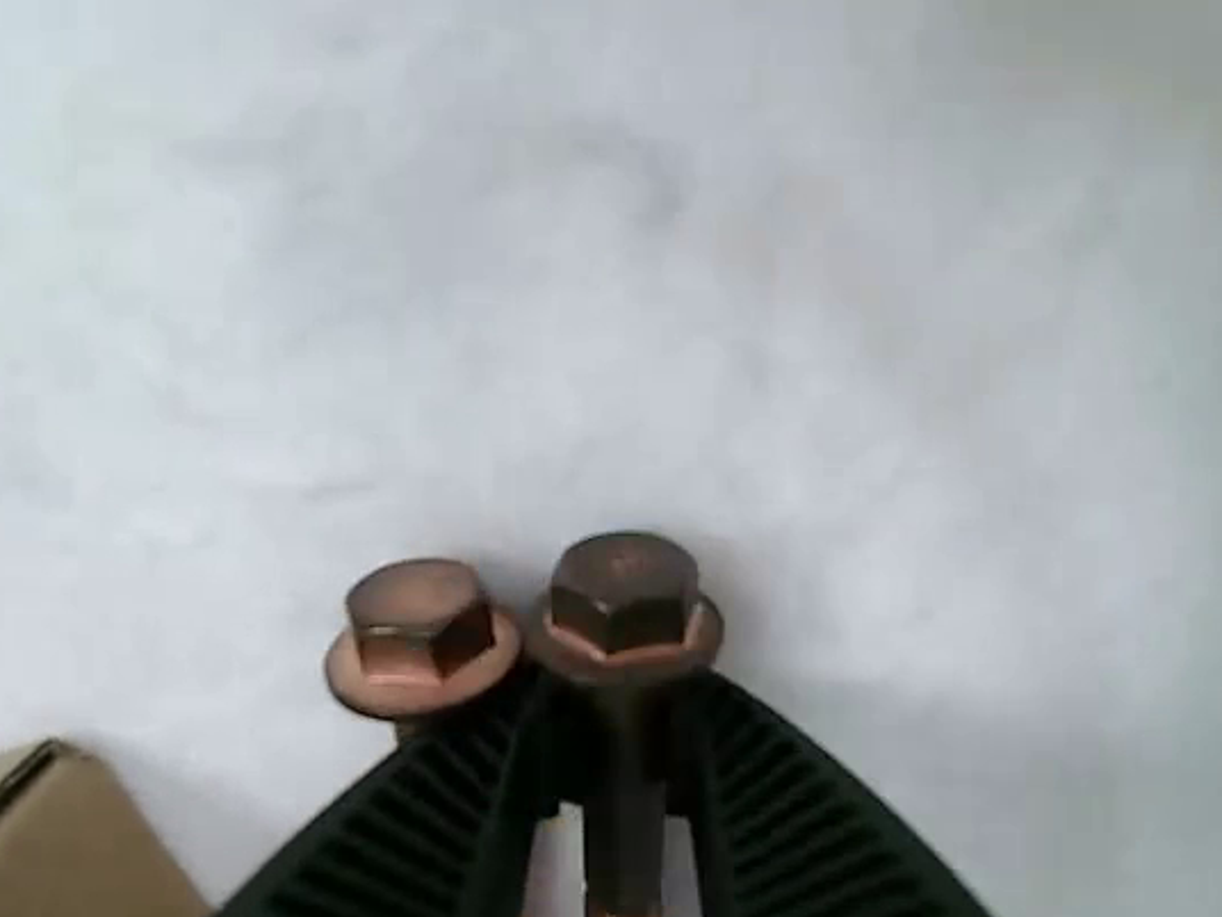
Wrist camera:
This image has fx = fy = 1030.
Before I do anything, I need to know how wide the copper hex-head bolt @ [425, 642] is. 0.019 metres.
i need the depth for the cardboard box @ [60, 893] 0.121 metres.
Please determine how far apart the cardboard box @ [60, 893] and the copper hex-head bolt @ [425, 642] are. 0.057 metres.
